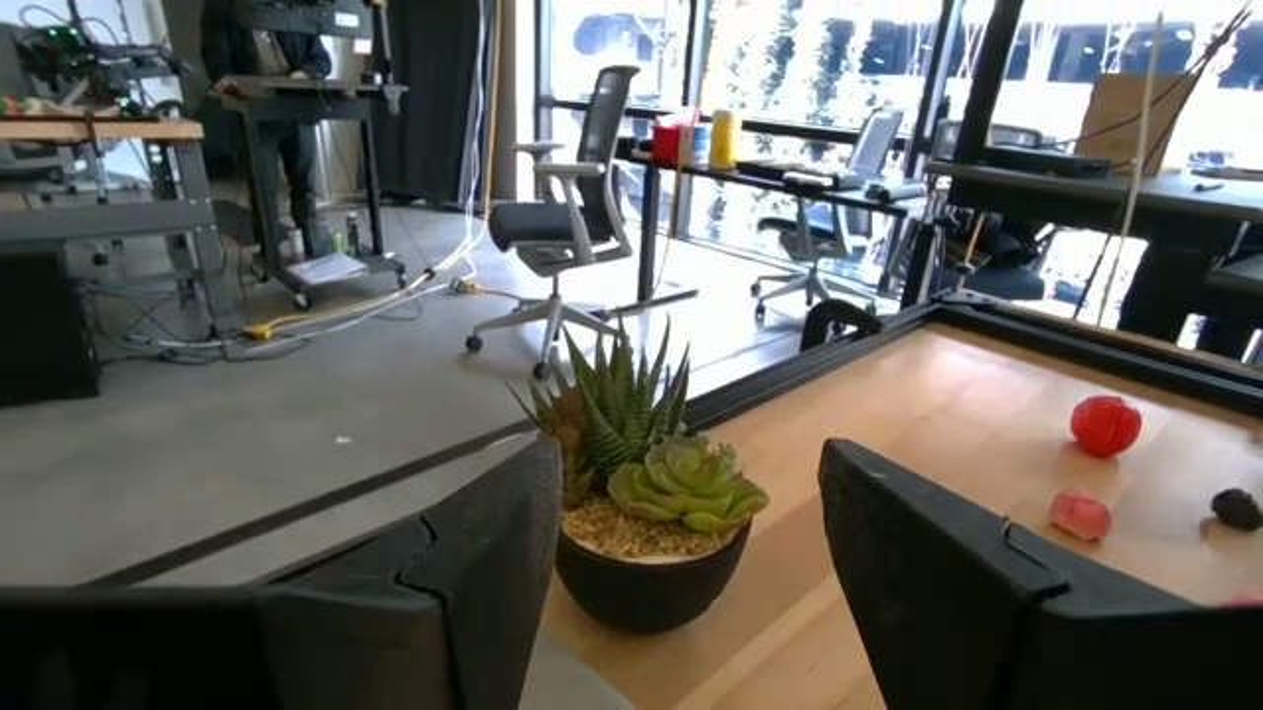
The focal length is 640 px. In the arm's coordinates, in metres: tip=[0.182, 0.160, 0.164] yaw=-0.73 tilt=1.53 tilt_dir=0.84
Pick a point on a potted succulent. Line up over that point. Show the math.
Potted succulent: pixel (664, 501)
Going straight down, the gripper lands: below the picture
Offset right in the picture ~ 0.012 m
Offset up in the picture ~ 0.158 m
Picture right, in the arm's axes = (cos(yaw), sin(yaw)) = (cos(-0.73), sin(-0.73)) = (0.745, -0.667)
Picture up, in the arm's axes = (-sin(yaw), cos(yaw)) = (0.667, 0.745)
Move = offset right * picture right + offset up * picture up = 0.012 * (0.745, -0.667) + 0.158 * (0.667, 0.745) = (0.114, 0.110) m
New position = tip + move = (0.182, 0.160) + (0.114, 0.110) = (0.296, 0.270) m
Distance to move = sqrt(0.114**2 + 0.110**2) = 0.158 m
Lined up before moving (within 0.02 m)? 0.158 >= 0.02, so no
